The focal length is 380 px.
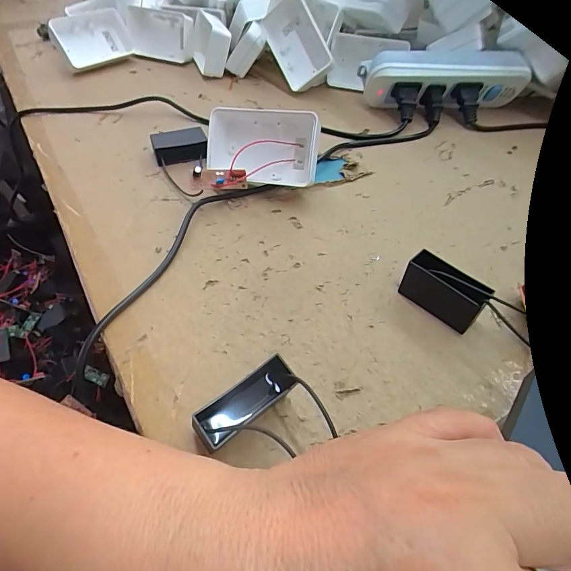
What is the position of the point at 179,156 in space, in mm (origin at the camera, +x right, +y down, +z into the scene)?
(-99, -120, 359)

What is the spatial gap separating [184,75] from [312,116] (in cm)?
31.7

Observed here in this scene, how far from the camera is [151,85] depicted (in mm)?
510

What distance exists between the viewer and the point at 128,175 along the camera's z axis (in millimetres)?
343

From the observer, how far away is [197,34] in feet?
1.657

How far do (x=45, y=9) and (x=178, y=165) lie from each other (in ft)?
2.113

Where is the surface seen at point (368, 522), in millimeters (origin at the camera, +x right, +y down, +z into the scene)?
(20, 58, 95)

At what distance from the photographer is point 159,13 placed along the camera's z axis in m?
0.519

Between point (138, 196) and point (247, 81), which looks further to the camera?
point (247, 81)

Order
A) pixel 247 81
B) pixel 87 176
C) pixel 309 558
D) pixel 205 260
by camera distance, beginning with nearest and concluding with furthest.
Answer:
pixel 309 558 < pixel 205 260 < pixel 87 176 < pixel 247 81

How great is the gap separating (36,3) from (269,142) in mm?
755

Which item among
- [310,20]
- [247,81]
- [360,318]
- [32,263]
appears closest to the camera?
[360,318]

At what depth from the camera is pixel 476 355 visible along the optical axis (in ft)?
0.747

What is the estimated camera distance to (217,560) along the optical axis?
0.097 metres

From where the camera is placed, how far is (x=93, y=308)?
0.792 ft

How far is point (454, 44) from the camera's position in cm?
40.9

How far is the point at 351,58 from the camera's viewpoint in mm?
475

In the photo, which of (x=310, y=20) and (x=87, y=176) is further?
(x=310, y=20)

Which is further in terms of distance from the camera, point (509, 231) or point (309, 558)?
point (509, 231)

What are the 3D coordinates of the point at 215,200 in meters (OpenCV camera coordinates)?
(-0.057, -0.069, 0.314)

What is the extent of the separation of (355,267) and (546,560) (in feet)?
0.636

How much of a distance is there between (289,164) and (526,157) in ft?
0.788

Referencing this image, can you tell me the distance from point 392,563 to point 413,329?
16.6cm
